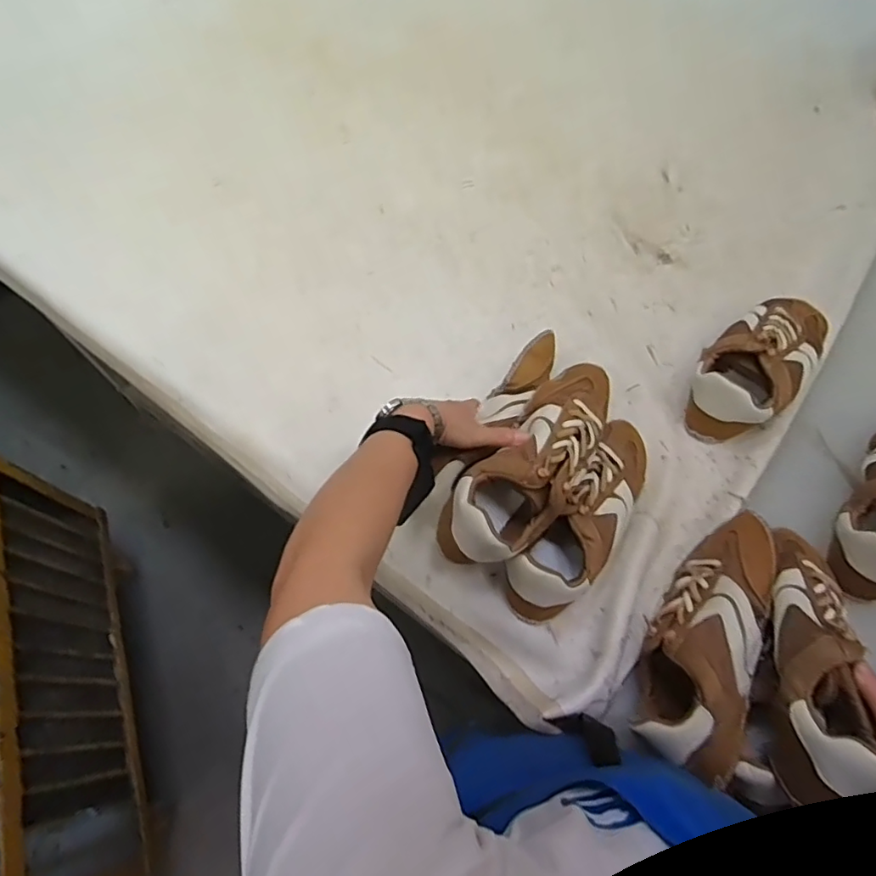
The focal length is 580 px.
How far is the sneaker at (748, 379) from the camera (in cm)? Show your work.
Edge pixels: (689, 432), (819, 311)
Actual size parallel to the image plane ≈ 20.8 cm
Size in the image = sqrt((819 - 689)^2 + (432 - 311)^2) = 178 px
Depth = focal length * actual size / size in the image = 580 * 20.8 / 178 = 67.8 cm
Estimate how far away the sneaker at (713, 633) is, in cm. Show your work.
Edge pixels: (746, 511), (699, 779)
Actual size parallel to the image plane ≈ 25.1 cm
Size in the image = sqrt((746 - 699)^2 + (779 - 511)^2) = 272 px
Depth = focal length * actual size / size in the image = 580 * 25.1 / 272 = 53.5 cm
